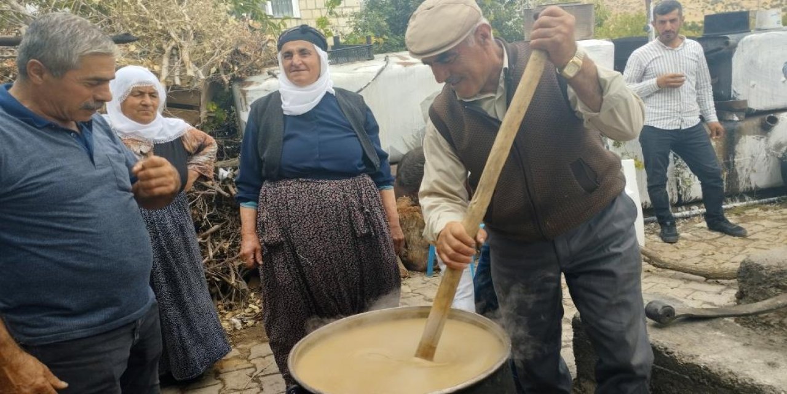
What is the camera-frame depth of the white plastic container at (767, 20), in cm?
834.4
